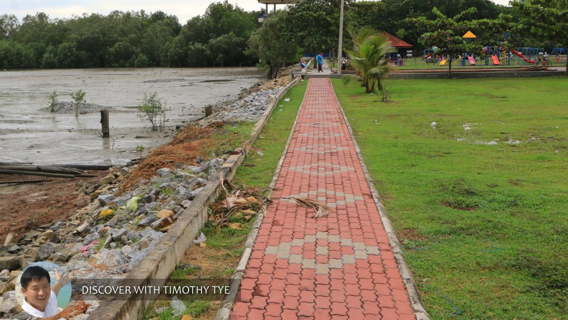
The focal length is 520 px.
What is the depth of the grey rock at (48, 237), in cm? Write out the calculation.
Endpoints: (40, 238), (59, 240)
Actual span ≈ 28.0 cm
Apparent span = √((59 − 40)² + (240 − 238)²) = 19 px
Distance from the camera = focal length × actual span / apparent span = 520 × 28.0 / 19 = 766.3 cm
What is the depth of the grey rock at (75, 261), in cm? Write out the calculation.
Endpoints: (63, 266), (88, 261)
Actual span ≈ 24.6 cm
Apparent span = √((88 − 63)² + (266 − 261)²) = 25 px
Distance from the camera = focal length × actual span / apparent span = 520 × 24.6 / 25 = 511.7 cm
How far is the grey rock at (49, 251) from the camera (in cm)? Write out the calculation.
Endpoints: (39, 259), (61, 245)
Actual span ≈ 33.2 cm
Apparent span = √((61 − 39)² + (259 − 245)²) = 26 px
Distance from the camera = focal length × actual span / apparent span = 520 × 33.2 / 26 = 664.0 cm
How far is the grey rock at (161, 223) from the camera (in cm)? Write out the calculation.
Endpoints: (151, 226), (172, 220)
Actual span ≈ 24.1 cm
Apparent span = √((172 − 151)² + (226 − 220)²) = 22 px
Distance from the camera = focal length × actual span / apparent span = 520 × 24.1 / 22 = 569.6 cm
